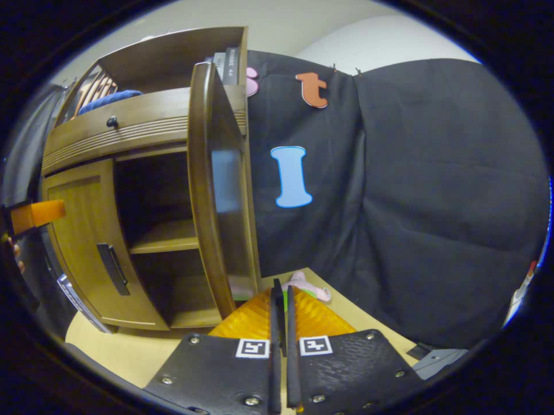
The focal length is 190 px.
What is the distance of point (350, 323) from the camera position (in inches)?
16.73

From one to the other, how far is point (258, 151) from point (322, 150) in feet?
0.972

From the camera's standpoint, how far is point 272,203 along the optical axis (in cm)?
75.5

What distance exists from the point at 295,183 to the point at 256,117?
35.9 cm

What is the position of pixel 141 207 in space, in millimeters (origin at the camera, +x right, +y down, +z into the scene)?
(-458, -5, 503)

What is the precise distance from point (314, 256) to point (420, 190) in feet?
1.992

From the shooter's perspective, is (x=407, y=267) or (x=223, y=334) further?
(x=407, y=267)

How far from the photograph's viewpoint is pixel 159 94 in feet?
0.783

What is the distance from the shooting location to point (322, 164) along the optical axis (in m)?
0.797

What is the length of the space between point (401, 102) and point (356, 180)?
0.522m

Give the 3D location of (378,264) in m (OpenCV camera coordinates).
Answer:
(0.556, 0.349, 0.846)

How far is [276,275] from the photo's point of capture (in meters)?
0.788

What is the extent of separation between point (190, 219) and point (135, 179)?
25.1 cm

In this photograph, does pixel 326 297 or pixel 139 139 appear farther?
pixel 326 297

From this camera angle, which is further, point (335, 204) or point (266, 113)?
point (335, 204)

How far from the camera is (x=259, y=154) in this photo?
2.344 ft

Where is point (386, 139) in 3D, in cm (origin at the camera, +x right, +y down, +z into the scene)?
(52.4, -37.0, 71.2)

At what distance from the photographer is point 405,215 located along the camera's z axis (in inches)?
26.75

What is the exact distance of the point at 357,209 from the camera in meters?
0.891

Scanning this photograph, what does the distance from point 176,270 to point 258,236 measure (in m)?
0.375

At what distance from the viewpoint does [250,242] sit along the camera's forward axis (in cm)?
37.0

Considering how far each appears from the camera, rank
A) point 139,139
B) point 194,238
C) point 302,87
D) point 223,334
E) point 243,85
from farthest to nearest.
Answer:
point 302,87 > point 194,238 > point 243,85 > point 139,139 > point 223,334

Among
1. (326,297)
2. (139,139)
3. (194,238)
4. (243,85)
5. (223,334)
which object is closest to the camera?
(223,334)
